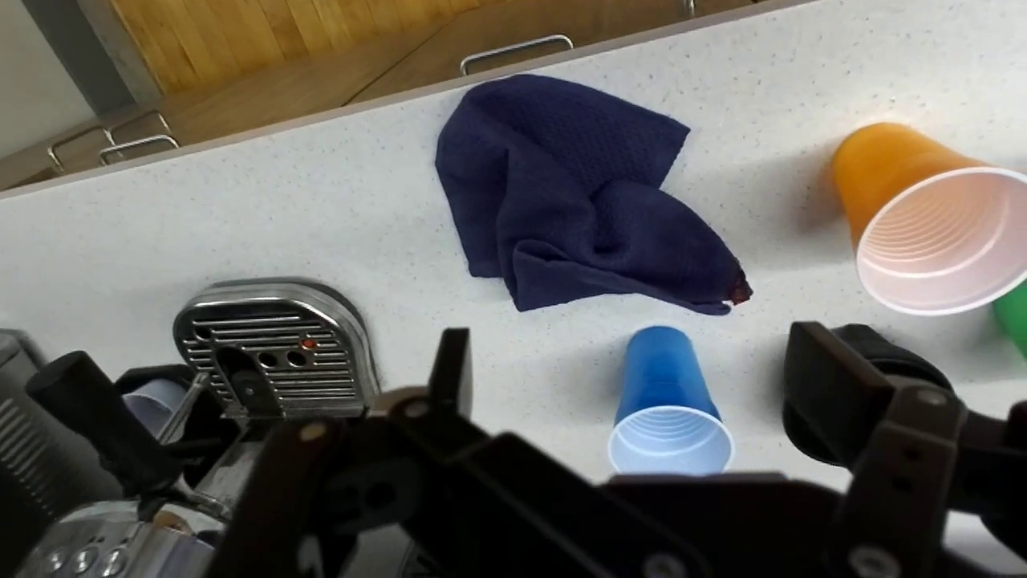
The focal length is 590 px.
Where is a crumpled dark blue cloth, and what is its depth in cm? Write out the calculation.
Location: (562, 193)
Edge pixels: (592, 296), (596, 89)
Size in pixels = sqrt((596 - 592)^2 + (296 - 89)^2) = 207 px
Physical size: about 15.1 cm
Distance from the camera = focal length * physical size / size in pixels = 590 * 15.1 / 207 = 43.0 cm
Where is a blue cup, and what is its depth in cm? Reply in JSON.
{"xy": [663, 373], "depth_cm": 45.5}
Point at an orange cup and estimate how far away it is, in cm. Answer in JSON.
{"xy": [899, 168], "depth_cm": 33.5}
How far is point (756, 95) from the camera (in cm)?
40.3
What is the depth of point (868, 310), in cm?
47.6
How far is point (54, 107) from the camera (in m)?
1.045
